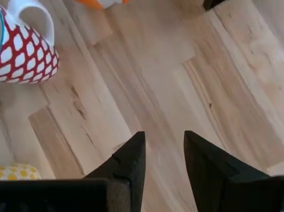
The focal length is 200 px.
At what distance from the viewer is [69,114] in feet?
0.94

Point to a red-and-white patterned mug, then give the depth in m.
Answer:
[2, 43], 0.186 m

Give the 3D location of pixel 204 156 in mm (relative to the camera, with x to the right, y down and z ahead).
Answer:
(24, 20, 75)

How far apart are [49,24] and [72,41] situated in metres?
0.05

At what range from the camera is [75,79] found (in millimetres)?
288

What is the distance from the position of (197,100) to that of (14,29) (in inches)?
8.66

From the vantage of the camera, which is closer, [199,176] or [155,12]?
[199,176]

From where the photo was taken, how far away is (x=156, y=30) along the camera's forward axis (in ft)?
0.88

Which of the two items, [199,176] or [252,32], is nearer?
[199,176]

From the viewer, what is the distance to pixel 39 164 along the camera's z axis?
11.57 inches

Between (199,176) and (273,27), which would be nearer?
(199,176)

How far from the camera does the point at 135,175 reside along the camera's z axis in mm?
65

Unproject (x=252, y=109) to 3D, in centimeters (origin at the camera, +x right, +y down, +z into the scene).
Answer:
(14.0, 0.4, 24.3)

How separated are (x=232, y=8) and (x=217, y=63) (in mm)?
76

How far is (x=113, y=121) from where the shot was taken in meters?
0.28

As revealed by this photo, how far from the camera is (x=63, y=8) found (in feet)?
0.97

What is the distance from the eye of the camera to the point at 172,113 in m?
0.26

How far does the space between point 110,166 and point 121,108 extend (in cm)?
20.9
